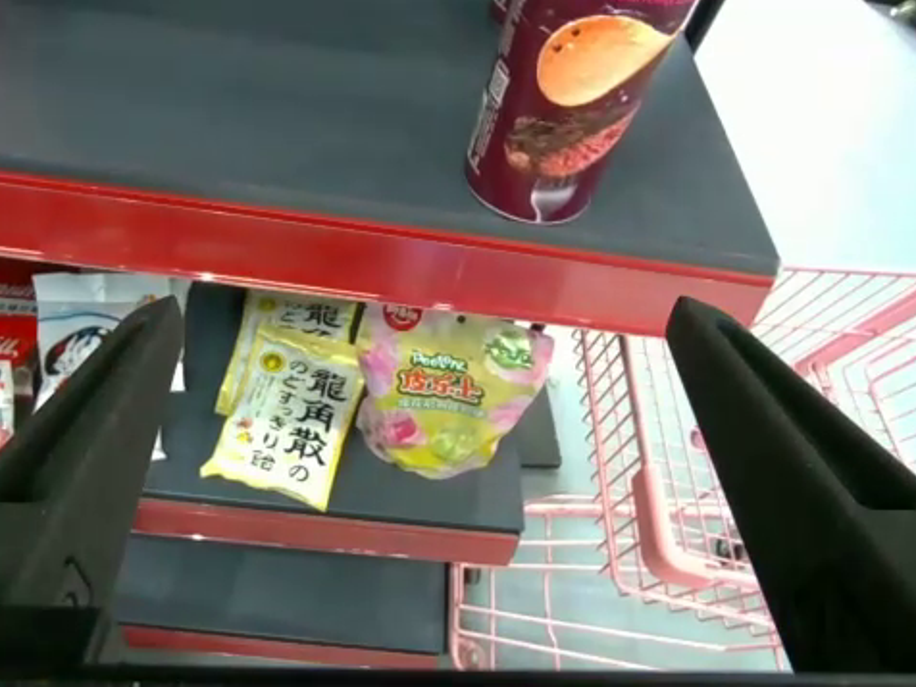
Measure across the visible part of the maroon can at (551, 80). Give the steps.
Actual span ≈ 6.1 cm
Edge pixels: (498, 52), (630, 121)
Span in pixels = sqrt((630 - 498)^2 + (121 - 52)^2) = 149 px
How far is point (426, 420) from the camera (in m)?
0.617
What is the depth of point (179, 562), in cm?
97.4
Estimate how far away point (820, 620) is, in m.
0.080
